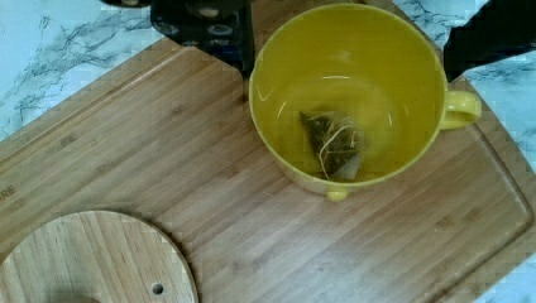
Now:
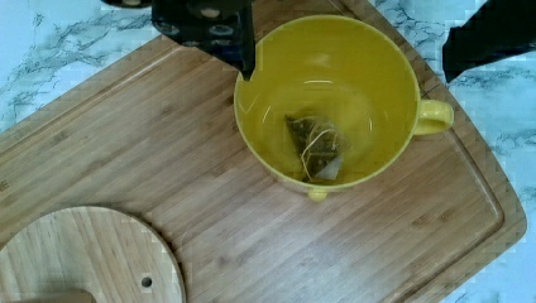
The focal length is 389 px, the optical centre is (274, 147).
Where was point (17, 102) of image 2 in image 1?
[23, 106]
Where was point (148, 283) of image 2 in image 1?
[159, 290]
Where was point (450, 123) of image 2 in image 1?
[478, 115]
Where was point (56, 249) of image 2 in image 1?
[63, 255]
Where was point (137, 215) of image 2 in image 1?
[147, 219]
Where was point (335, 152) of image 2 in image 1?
[354, 149]
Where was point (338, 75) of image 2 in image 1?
[354, 69]
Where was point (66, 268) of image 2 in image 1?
[74, 275]
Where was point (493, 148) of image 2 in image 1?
[519, 144]
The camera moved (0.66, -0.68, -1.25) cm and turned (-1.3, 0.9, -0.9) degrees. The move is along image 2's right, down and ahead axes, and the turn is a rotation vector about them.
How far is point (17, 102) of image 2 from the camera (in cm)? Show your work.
Same point in image 1: (23, 106)
Lens distortion: small
Without the rotation = (23, 106) rotated by (1.3, -0.9, 0.9) degrees = (14, 93)
Shift in y = 93 − 102 = -9 px, too small to triangulate
Depth by eye ≈ 34.6 cm
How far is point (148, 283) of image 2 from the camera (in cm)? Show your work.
Same point in image 1: (159, 290)
Lens distortion: small
Without the rotation = (159, 290) rotated by (1.3, -0.9, 0.9) degrees = (151, 279)
Shift in y = 279 − 283 = -4 px, too small to triangulate
Depth by eye ≈ 26.3 cm
